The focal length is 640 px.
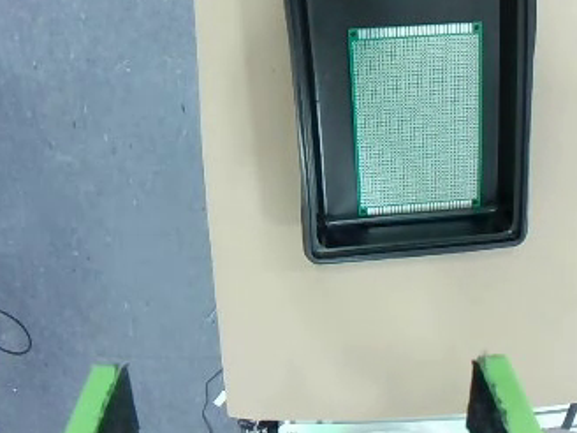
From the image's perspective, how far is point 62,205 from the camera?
4.547ft

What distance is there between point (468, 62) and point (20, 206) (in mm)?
1275

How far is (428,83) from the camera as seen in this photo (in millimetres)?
365

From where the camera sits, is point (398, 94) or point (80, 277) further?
point (80, 277)

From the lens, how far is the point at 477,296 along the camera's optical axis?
0.434 m

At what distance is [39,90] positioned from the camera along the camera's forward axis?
1266 mm

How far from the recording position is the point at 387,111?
14.74 inches

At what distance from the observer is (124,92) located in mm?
1259

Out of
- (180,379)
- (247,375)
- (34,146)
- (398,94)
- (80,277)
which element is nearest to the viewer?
(398,94)

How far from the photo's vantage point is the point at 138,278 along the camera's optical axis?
4.799 ft

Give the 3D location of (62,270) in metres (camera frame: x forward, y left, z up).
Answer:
(1.469, 0.547, -0.134)

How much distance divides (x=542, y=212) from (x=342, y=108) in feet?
0.510

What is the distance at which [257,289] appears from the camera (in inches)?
17.15

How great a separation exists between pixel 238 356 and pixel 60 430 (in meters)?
1.518

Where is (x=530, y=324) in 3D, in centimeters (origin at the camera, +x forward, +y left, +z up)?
(44.6, -18.0, -8.2)

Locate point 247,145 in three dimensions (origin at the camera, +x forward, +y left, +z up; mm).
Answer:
(389, 26, 44)

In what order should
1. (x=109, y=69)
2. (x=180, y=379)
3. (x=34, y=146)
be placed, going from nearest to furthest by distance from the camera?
(x=109, y=69) → (x=34, y=146) → (x=180, y=379)

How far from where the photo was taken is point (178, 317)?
150.8 centimetres

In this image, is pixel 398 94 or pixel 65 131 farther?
pixel 65 131

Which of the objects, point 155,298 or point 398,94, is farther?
point 155,298

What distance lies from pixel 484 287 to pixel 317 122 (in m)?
0.172

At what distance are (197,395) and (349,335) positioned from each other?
4.148 ft

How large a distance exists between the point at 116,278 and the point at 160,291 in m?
0.109
